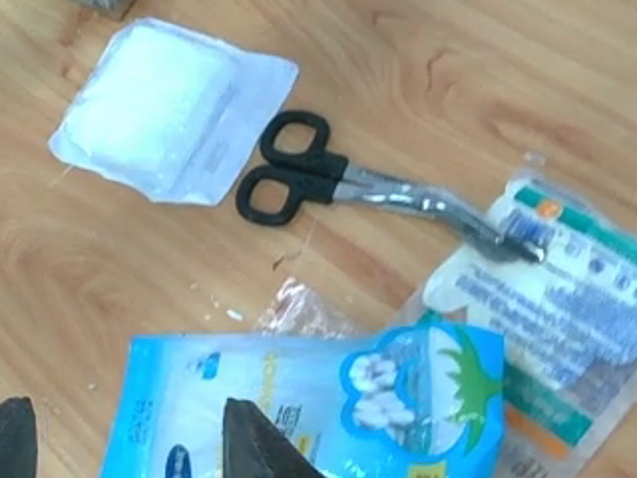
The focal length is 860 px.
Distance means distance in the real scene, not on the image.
- What's the straight distance from pixel (331,359) over to pixel (309,22)? Roughly is fine.
- They're about 19cm apart.
- How much distance separates the camera from pixel (217,331)? Roughly is fine.
- I'd say 40cm.
- How far back from the lens is pixel (309,22)? Roughly is fine.
- That's 46cm.
- Which one is deeper in the image, pixel (130,174) or pixel (331,359)?
- Looks like pixel (130,174).
- How far away does pixel (556,313) sit from the point where this was shot? Roughly is fine.
- It's 37cm away.
- What's the depth to pixel (120,431)? Roughly is fine.
- The depth is 38cm.
- Taking 70cm as the threshold, is pixel (194,317) beyond it from the camera?
- nope
